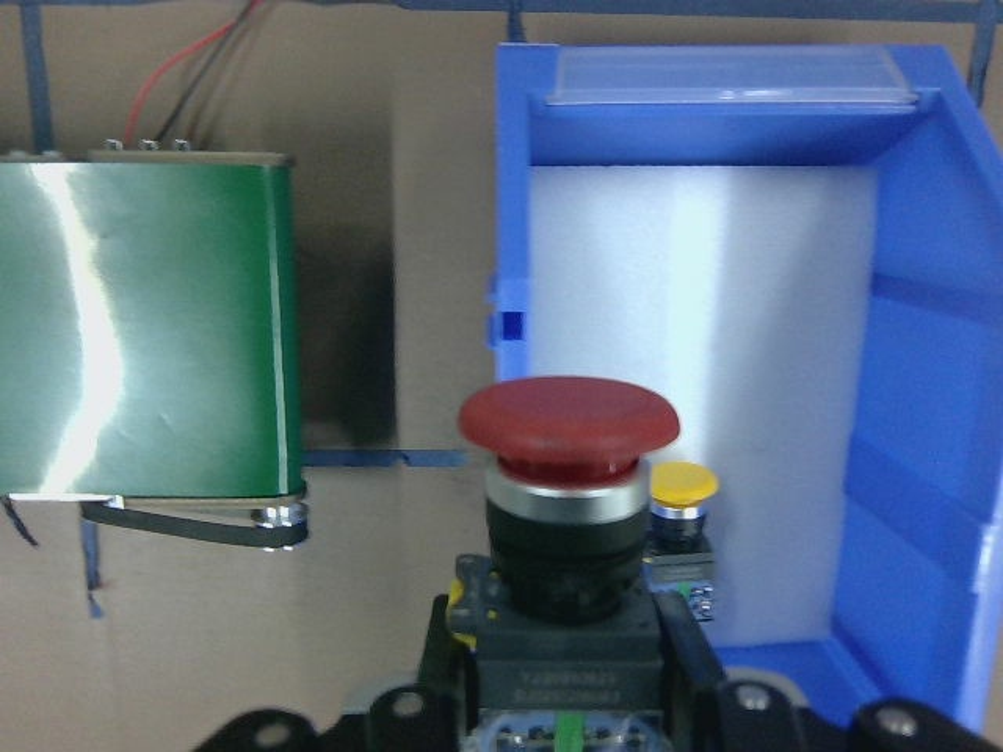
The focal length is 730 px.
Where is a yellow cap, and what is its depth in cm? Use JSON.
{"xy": [680, 484], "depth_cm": 36.3}
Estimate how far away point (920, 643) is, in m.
0.331
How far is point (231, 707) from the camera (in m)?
0.448
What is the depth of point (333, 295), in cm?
39.0
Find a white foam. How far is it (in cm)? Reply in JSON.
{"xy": [709, 285], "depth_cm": 36.3}
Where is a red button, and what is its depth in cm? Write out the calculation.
Pixel: (555, 430)
Edges: (461, 430), (679, 430)
Size in the image = 679 - 461 = 218 px
Physical size ~ 4.1 cm
Depth = focal length * physical size / size in the image = 730 * 4.1 / 218 = 13.7 cm
